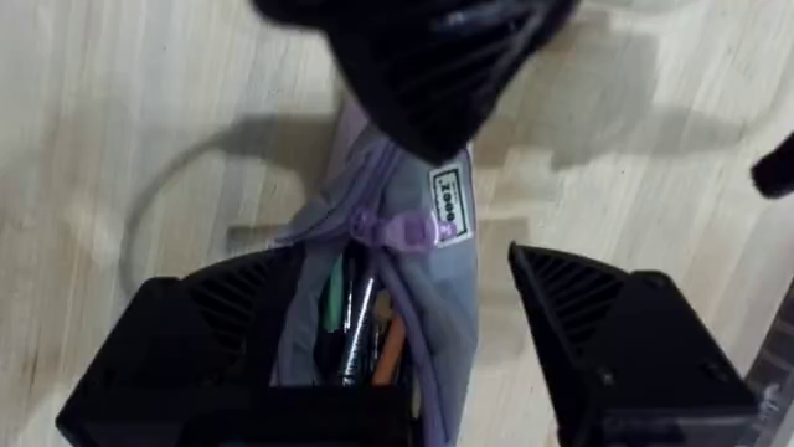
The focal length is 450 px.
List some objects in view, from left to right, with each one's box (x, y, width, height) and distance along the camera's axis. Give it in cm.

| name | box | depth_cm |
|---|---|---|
| green pen | [324, 256, 20, 77] | 23.6 |
| black pen | [339, 262, 38, 124] | 23.4 |
| orange pencil | [372, 314, 34, 72] | 24.5 |

